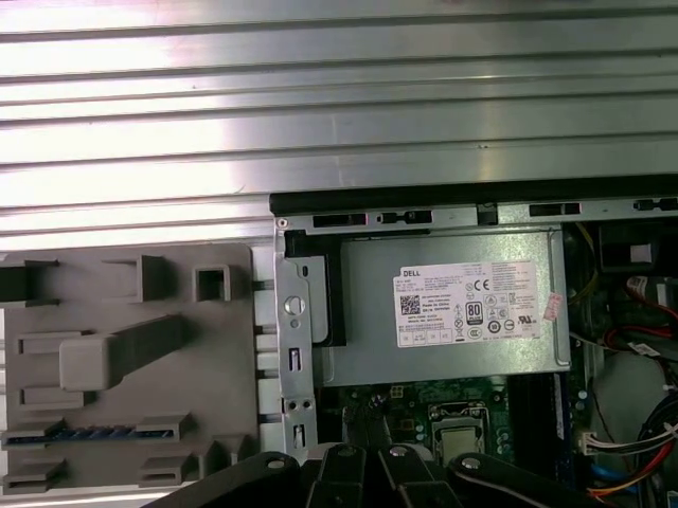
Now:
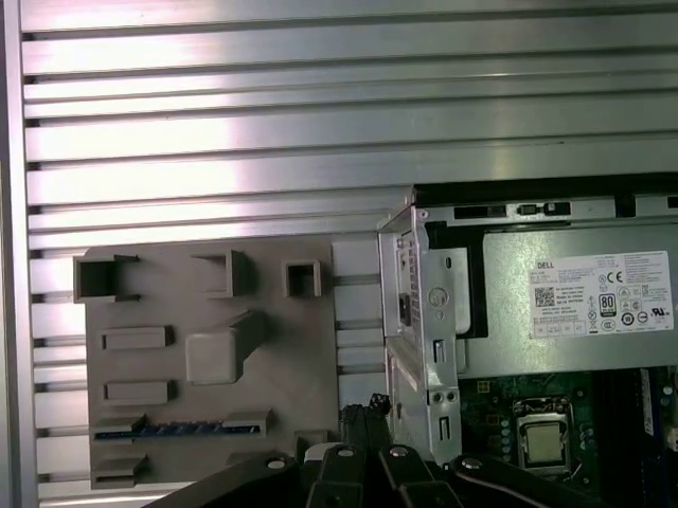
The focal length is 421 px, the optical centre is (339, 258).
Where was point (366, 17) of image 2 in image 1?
[287, 22]
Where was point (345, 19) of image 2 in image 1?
[267, 24]
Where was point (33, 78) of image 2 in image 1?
out of view
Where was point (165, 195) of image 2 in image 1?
[87, 200]
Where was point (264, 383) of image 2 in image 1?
[182, 387]
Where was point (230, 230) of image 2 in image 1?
[151, 234]
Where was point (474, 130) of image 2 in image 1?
[395, 135]
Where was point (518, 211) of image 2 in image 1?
[378, 219]
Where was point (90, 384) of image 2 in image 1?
[8, 389]
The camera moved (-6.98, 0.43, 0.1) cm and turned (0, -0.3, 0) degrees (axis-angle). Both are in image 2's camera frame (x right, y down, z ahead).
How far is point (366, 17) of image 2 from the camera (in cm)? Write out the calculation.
Same point in image 1: (287, 22)
Lens distortion: small
Corrected for the turn = (287, 22) rotated by (0, 0.3, 0) degrees = (289, 22)
Shift in x = 289 - 366 = -77 px
Pixels from centre = 289 - 339 = -50 px
Depth = (focal length · move right - pixels from centre · move ahead) / shift = (421 · (-6.98) - (-50) · 0.1) / (-77) = (-2938.58 - (-5)) / (-77) = -2933.58 / (-77) = 38.1 cm
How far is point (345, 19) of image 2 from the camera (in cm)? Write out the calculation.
Same point in image 1: (267, 24)
Lens distortion: small
Corrected for the turn = (267, 24) rotated by (0, 0.3, 0) degrees = (269, 24)
Shift in x = 269 - 345 = -76 px
Pixels from centre = 269 - 339 = -70 px
Depth = (focal length · move right - pixels from centre · move ahead) / shift = (421 · (-6.98) - (-70) · 0.1) / (-76) = (-2938.58 - (-7)) / (-76) = -2931.58 / (-76) = 38.6 cm
